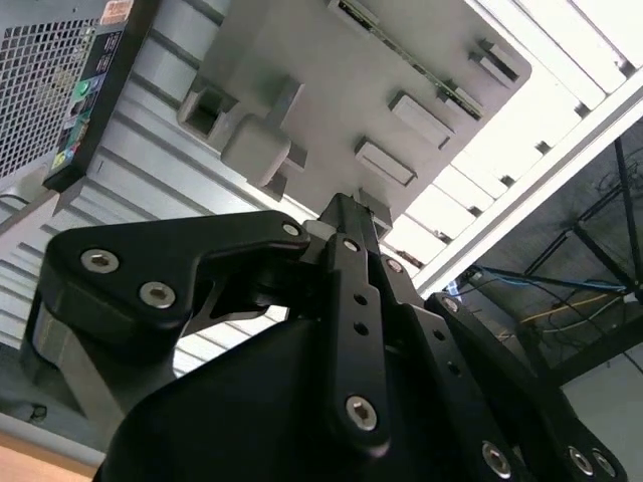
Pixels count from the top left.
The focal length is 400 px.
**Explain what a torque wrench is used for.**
A torque wrench is used to tighten a bolt or nut to a specific torque.

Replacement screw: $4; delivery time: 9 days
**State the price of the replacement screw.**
The replacement screw costs $4.

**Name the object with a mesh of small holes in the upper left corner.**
A metal grille

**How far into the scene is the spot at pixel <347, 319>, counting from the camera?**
Close to 8.6 centimetres.

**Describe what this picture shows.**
A black mechanical gripper with silver screws reaches toward a grey panel with raised blocks and slots, set against a white ribbed surface.

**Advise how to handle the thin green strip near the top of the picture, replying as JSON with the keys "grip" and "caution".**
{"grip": "hold it gently by its edges", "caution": "avoid bending it or touching any contacts"}

